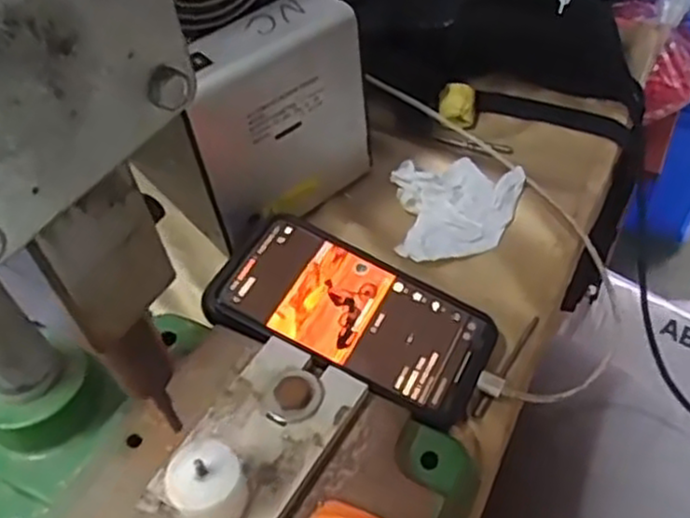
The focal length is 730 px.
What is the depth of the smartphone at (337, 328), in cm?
44.3
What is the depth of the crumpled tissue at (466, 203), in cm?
51.7
